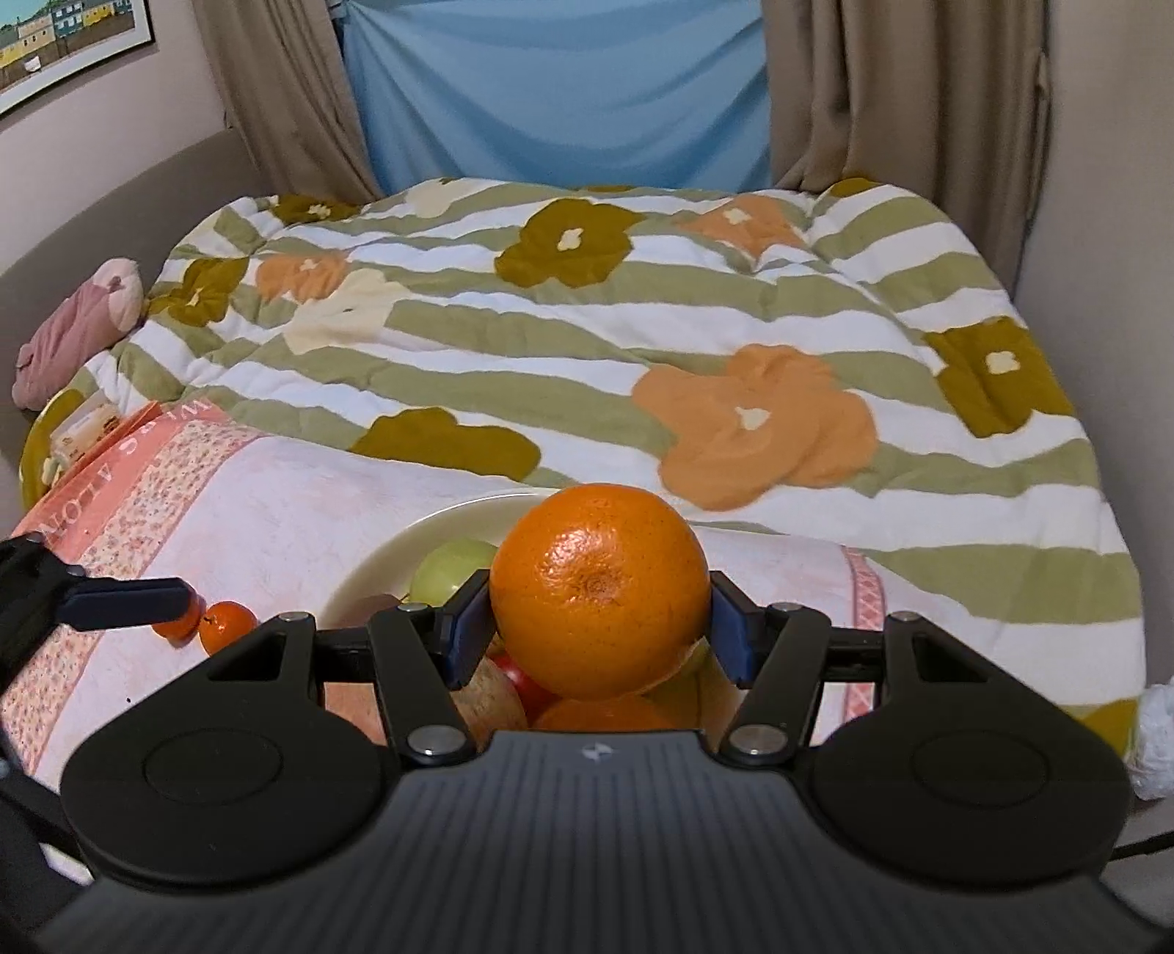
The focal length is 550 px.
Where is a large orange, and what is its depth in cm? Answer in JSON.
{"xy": [601, 577], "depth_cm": 11.0}
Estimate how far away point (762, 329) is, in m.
0.66
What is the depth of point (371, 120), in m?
1.29
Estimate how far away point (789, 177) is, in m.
1.00
